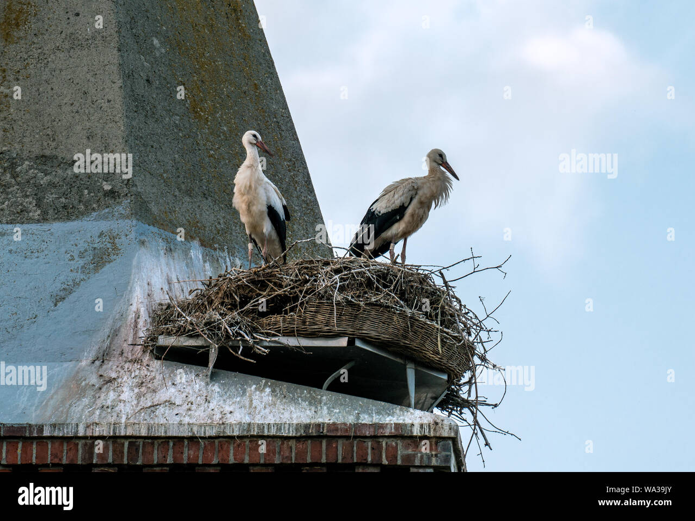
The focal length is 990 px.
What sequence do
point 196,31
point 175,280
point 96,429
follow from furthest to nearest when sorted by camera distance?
point 196,31 > point 175,280 > point 96,429

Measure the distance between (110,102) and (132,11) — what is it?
3.54 ft

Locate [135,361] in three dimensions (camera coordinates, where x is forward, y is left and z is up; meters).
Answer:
(6.93, 1.49, -0.71)

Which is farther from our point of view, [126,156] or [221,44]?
[221,44]

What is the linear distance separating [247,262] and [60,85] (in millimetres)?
2206

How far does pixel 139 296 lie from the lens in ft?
23.9

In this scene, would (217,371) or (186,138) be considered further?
(186,138)

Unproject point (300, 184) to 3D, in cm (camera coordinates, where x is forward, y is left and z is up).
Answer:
(1006, 48, 77)

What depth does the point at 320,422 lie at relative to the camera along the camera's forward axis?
6.12 meters

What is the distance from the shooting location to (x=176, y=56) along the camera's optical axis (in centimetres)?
902

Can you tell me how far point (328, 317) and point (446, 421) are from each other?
1079 mm

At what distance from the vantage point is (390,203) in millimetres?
9282

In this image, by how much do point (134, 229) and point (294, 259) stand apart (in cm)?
204

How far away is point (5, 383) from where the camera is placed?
23.0 feet

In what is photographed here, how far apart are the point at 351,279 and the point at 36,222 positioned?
261cm

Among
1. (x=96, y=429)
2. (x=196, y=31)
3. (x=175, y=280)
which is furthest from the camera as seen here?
(x=196, y=31)

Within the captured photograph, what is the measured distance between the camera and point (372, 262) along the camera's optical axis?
6.98 m

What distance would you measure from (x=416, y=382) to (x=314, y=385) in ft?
2.59

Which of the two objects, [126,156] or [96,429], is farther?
[126,156]

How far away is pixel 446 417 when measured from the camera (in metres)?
6.12

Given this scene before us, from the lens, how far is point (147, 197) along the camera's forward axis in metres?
7.71

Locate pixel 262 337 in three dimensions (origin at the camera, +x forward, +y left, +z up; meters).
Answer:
(6.56, 0.57, -0.52)

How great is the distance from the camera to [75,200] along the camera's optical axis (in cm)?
763
